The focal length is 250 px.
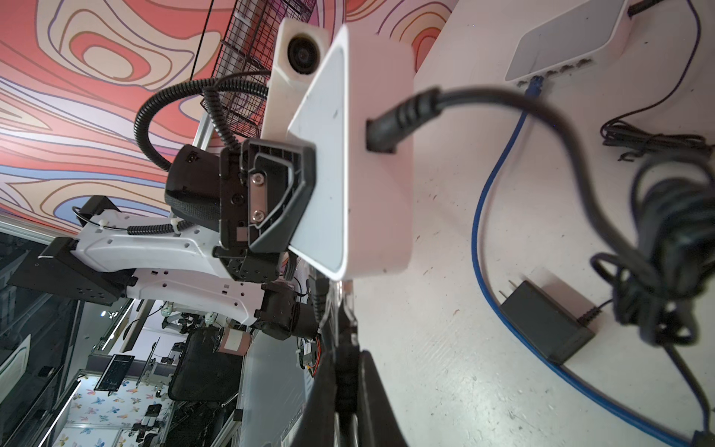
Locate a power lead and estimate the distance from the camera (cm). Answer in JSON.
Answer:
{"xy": [406, 112], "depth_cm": 5.9}

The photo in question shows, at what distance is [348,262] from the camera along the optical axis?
0.071 metres

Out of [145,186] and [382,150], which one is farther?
[145,186]

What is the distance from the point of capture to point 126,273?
353mm

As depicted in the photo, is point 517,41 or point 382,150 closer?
point 382,150

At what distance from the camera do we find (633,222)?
189 millimetres

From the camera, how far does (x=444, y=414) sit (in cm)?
25.7

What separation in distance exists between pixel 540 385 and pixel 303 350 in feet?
1.490

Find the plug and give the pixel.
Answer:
(320, 291)

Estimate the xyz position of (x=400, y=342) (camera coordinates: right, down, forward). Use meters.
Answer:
(0.078, 0.153, 0.341)

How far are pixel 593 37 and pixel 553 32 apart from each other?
0.052 metres

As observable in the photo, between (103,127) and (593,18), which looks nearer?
(593,18)

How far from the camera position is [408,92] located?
73mm

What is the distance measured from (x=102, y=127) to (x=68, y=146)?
0.291 ft

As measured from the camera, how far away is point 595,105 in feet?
0.786

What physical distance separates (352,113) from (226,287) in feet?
1.333

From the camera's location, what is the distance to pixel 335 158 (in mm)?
76

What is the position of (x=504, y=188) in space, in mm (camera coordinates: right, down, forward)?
(187, -37, 290)

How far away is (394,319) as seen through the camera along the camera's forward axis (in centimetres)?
36.5
